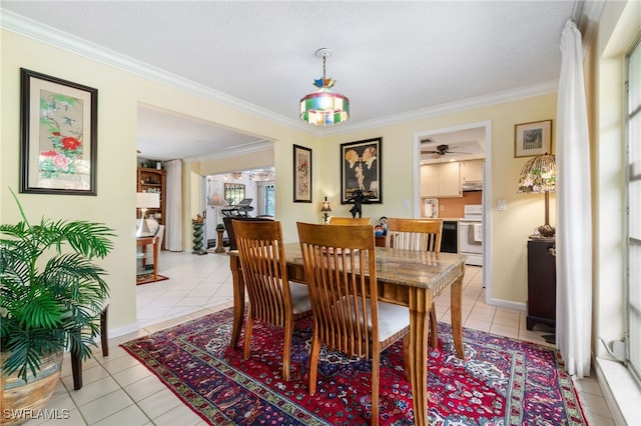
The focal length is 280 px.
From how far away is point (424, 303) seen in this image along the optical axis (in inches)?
49.3

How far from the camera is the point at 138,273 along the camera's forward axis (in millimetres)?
4492

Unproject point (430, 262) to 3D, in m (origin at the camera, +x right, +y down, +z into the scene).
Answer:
(0.66, 0.30, 1.70)

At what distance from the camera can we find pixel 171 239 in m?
7.12

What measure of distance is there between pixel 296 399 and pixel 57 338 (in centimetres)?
123

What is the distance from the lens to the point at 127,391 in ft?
5.32

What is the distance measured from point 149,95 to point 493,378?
11.3ft

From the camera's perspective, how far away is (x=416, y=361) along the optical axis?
4.26 ft

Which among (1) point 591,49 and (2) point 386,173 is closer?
(1) point 591,49

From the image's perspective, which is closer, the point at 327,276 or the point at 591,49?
the point at 327,276

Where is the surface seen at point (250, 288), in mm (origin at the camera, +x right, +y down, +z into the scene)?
(-463, 503, 1887)

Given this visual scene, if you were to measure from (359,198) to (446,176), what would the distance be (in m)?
2.81

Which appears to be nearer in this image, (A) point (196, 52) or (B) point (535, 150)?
(A) point (196, 52)

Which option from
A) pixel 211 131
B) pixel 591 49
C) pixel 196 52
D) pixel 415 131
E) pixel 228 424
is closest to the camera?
pixel 228 424

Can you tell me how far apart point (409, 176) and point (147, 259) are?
14.4 feet

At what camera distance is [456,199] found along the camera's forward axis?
603 centimetres

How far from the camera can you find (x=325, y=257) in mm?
1493

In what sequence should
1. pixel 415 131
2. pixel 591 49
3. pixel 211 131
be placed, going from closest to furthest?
pixel 591 49, pixel 415 131, pixel 211 131

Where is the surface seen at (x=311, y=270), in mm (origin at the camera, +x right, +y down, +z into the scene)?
(-45, 302, 1487)

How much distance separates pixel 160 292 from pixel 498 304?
4.03 metres

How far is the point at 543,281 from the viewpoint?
239 cm

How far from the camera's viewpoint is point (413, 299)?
4.21 ft

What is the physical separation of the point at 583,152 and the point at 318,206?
3.33 m
